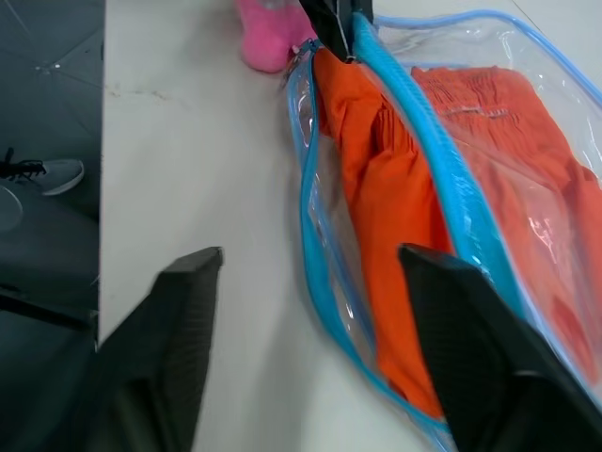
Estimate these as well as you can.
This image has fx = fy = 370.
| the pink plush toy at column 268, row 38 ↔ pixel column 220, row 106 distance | 2.1 in |
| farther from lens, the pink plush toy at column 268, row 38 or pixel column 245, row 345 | The pink plush toy at column 268, row 38 |
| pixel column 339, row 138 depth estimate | 7.9 in |
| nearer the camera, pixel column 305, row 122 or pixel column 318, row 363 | Pixel column 318, row 363 |
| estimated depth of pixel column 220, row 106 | 9.3 in |
